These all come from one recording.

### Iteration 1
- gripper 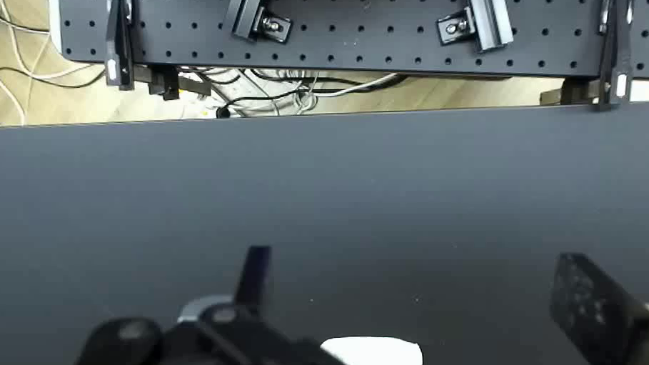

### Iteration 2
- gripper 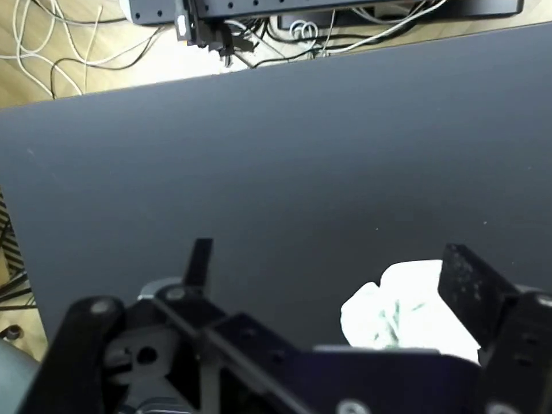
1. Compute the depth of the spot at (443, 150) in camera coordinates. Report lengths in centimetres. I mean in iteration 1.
I'd estimate 56.1 cm.
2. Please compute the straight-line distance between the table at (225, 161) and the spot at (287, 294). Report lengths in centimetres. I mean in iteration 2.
It comes to 20.4 cm.

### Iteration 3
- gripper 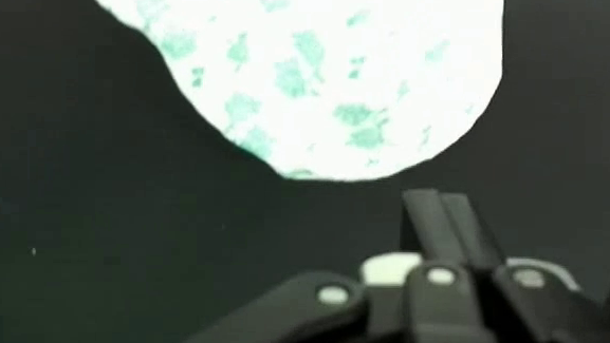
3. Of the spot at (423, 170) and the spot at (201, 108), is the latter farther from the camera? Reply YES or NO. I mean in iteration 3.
NO.

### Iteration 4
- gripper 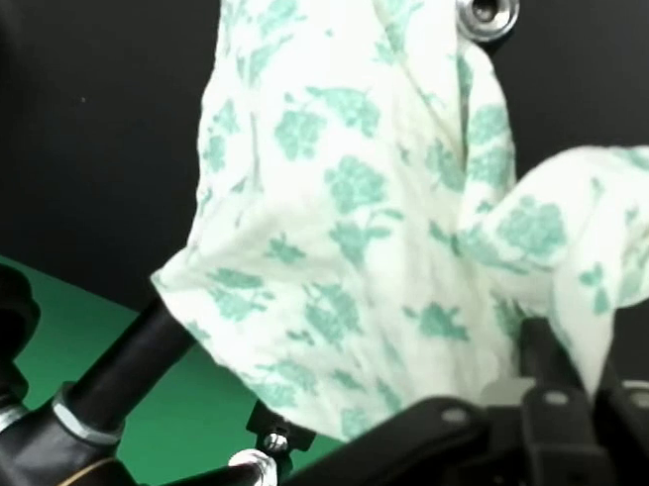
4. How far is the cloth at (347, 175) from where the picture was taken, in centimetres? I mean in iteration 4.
15.4 cm from the camera.
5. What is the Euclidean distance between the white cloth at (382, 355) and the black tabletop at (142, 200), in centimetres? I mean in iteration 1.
The distance is about 33.6 cm.
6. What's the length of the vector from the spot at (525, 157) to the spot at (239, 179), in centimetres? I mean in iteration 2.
Just about 33.1 cm.
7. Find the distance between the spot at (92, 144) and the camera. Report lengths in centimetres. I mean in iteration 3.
It's 29.5 cm away.
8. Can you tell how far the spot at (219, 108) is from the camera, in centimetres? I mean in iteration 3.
Somewhere near 24.0 cm.
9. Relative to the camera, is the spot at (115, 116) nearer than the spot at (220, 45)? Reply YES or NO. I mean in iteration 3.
NO.
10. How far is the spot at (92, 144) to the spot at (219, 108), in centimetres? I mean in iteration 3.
Estimated: 7.8 cm.
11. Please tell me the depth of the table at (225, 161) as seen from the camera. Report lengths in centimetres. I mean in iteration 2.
Depth: 55.6 cm.
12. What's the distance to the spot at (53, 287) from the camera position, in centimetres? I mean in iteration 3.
Around 33.8 cm.
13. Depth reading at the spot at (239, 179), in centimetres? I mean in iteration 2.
Close to 56.0 cm.
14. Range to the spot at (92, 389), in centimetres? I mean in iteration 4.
About 27.0 cm from the camera.
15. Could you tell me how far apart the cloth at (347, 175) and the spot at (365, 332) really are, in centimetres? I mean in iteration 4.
3.4 cm
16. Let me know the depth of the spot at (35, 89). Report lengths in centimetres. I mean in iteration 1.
Roughly 149.6 cm.
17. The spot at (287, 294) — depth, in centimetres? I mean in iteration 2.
The depth is 59.3 cm.
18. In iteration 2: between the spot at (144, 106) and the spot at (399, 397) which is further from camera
the spot at (144, 106)
